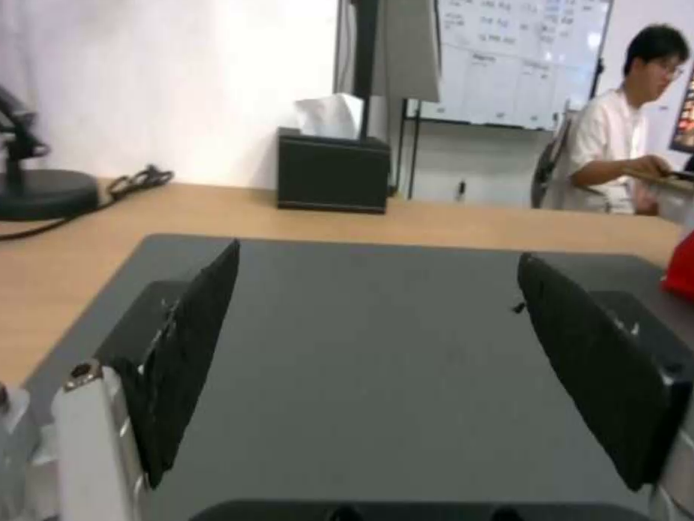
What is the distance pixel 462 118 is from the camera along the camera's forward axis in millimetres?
2811

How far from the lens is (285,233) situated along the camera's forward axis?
1.786ft

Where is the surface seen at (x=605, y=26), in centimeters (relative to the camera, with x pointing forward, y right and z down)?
(278.8, 200.6, -135.9)

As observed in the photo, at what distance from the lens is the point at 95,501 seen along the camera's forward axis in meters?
0.057

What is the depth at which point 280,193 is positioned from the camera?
0.639 m

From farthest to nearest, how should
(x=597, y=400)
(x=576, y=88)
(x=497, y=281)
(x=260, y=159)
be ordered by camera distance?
(x=576, y=88)
(x=260, y=159)
(x=497, y=281)
(x=597, y=400)

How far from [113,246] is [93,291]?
105 millimetres

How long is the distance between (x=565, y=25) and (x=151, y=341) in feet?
11.258

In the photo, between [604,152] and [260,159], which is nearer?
[260,159]

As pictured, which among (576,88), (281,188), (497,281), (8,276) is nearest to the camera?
(8,276)

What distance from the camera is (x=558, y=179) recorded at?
6.817 ft

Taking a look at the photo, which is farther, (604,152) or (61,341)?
(604,152)

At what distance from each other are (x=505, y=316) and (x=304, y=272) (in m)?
0.233

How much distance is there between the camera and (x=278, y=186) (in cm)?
63.6

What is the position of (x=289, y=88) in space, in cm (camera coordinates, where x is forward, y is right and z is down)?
(71.8, -11.4, -25.5)

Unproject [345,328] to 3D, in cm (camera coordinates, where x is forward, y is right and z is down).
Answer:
(34.8, -0.2, 4.9)

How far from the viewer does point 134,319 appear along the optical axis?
88 millimetres

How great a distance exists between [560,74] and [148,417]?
353.9 centimetres

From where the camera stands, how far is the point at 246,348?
1.008ft

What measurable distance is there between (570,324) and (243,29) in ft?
2.342

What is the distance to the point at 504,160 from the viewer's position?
315.5 centimetres

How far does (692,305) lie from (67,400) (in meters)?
0.656

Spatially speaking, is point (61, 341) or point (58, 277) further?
point (58, 277)
